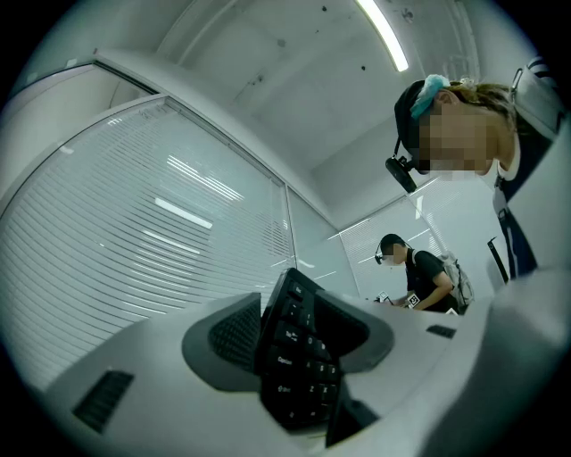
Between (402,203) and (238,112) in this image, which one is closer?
(238,112)

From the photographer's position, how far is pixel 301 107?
173.0 centimetres

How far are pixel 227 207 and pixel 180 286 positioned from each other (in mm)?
420

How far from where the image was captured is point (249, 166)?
100.6cm

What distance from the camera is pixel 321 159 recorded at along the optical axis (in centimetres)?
246.8

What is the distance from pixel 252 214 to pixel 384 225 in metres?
1.739

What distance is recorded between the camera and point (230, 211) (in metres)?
0.639

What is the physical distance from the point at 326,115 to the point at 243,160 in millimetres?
1915

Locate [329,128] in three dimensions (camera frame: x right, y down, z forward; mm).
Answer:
(762, -1785, 2016)

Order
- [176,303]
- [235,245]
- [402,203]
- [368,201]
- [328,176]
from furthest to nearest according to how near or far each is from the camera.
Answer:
[328,176] > [368,201] > [402,203] > [235,245] > [176,303]

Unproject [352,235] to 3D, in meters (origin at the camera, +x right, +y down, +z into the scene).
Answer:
(0.958, 0.097, 1.841)

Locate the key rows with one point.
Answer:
(299, 357)

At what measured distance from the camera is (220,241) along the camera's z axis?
1.709 feet

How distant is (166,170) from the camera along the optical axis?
0.438 metres

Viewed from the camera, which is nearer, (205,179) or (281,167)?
(205,179)

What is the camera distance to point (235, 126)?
1.021 m

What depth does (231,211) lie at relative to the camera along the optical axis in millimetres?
643

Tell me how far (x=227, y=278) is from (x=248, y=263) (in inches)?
4.78
